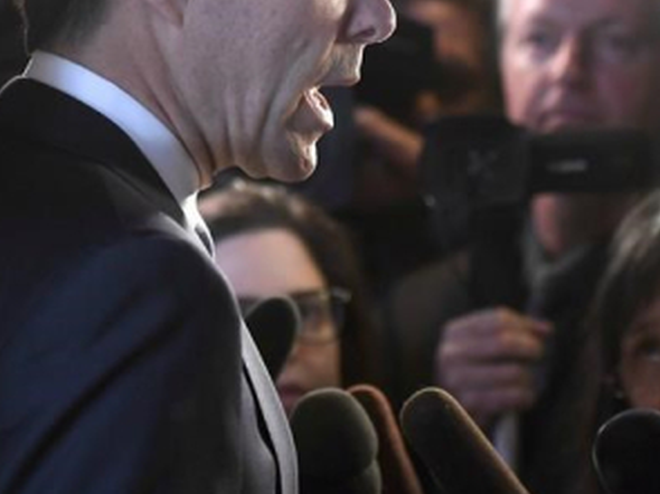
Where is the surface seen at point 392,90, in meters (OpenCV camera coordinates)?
(0.10, -0.24, 3.30)

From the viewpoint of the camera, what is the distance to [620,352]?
2.52 metres

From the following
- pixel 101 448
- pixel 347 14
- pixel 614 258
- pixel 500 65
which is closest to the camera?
pixel 101 448

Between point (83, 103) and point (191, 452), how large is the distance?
0.91 feet

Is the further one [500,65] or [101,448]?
[500,65]

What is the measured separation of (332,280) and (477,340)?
28 centimetres

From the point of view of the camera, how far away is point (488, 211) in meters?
2.78

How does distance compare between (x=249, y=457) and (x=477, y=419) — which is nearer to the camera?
(x=249, y=457)

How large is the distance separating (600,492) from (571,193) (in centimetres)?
50

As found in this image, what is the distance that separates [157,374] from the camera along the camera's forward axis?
126 cm

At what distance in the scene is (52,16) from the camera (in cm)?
147

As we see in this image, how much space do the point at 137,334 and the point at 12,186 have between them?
16cm

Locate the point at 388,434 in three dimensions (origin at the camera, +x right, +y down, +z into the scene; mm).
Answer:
(55, 179, 2054)

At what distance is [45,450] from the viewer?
1259 millimetres

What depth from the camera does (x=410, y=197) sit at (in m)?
3.38

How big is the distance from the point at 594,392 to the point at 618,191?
368mm

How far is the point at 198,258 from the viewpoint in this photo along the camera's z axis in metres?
1.31

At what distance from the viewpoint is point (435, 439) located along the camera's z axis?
172cm

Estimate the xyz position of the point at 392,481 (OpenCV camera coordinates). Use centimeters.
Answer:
(6, 23, 213)

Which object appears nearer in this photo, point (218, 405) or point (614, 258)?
point (218, 405)

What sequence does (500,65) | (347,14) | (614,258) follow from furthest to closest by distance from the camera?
(500,65) → (614,258) → (347,14)

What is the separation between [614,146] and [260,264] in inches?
19.0

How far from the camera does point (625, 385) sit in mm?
2492
